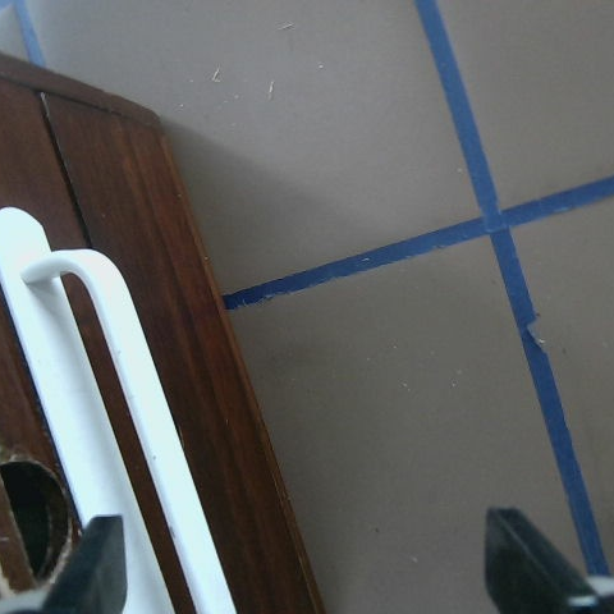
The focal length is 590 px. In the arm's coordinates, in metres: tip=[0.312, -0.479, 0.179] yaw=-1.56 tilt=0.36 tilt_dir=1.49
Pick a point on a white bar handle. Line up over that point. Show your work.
White bar handle: at (12, 230)
Spot straight below the gripper: (396, 391)
Error right in the image ≈ -0.109 m
Error up in the image ≈ 0.083 m
Image right, in the arm's axes = (cos(yaw), sin(yaw)) = (cos(-1.56), sin(-1.56)) = (0.011, -1.000)
Image up, in the arm's axes = (-sin(yaw), cos(yaw)) = (1.000, 0.011)
Move = error right * image right + error up * image up = -0.109 * (0.011, -1.000) + 0.083 * (1.000, 0.011) = (0.082, 0.110) m
New position = tip + move = (0.312, -0.479) + (0.082, 0.110) = (0.394, -0.369) m
Length of the move = sqrt(0.082^2 + 0.110^2) = 0.137 m
Lined up before the move (within 0.02 m)? 0.137 >= 0.02, so no
